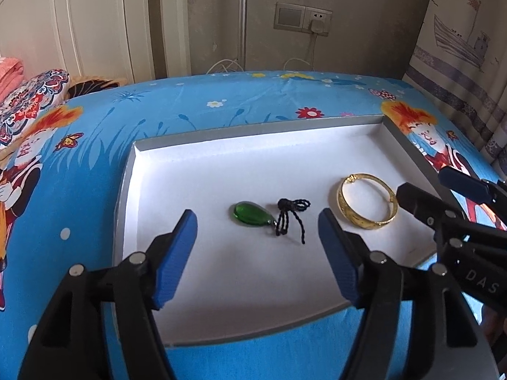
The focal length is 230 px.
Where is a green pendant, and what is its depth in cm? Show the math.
Pixel: (247, 212)
Endpoints: (233, 207), (273, 223)
Size in the image = sqrt((273 - 233)^2 + (223 - 207)^2) = 43 px
Actual size: about 3.4 cm
Distance = focal length * actual size / size in the image = 230 * 3.4 / 43 = 18.2 cm
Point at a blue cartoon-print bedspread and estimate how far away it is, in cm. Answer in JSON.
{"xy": [65, 172], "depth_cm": 19.1}
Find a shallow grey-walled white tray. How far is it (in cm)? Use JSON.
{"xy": [247, 282], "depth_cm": 14.0}
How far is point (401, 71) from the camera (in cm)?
69.6
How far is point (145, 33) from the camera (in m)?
0.565
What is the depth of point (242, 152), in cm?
22.2
